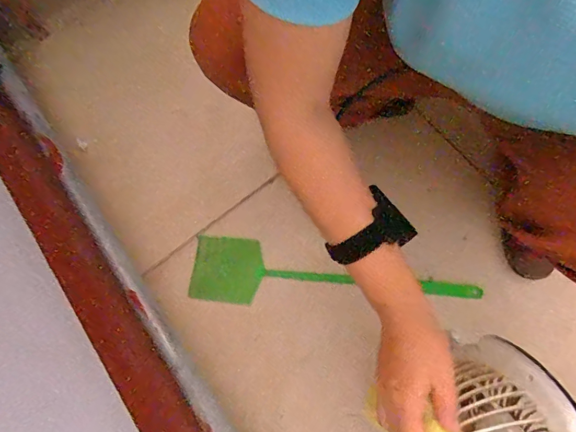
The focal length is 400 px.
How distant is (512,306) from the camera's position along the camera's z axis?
0.614 m

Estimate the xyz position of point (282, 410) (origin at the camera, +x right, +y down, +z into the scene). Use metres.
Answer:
(-0.009, 0.307, 0.621)

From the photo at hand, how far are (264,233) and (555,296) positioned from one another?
0.479 metres

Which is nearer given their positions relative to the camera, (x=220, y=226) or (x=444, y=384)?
(x=444, y=384)

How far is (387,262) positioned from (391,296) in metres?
0.033

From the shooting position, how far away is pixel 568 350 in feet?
1.901

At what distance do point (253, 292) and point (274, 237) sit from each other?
103mm

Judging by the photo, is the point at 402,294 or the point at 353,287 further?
the point at 353,287

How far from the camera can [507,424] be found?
0.360 metres

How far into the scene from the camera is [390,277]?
1.240ft

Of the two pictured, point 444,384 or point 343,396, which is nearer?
point 444,384

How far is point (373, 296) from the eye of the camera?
37.9cm

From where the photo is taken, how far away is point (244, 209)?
2.410 feet

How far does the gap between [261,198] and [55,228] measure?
332mm

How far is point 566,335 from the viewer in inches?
23.03

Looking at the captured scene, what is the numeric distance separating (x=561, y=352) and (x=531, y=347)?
4.0 centimetres

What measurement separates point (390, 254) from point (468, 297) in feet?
1.080

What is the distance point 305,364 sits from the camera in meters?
0.651

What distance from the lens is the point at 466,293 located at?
634mm

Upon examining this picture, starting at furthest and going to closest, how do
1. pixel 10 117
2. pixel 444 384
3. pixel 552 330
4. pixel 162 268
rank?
pixel 162 268, pixel 552 330, pixel 10 117, pixel 444 384

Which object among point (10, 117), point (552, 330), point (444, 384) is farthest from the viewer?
point (552, 330)

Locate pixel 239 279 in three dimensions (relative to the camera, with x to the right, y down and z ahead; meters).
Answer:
(-0.084, 0.109, 0.688)

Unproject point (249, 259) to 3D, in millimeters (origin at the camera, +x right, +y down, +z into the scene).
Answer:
(-68, 78, 702)
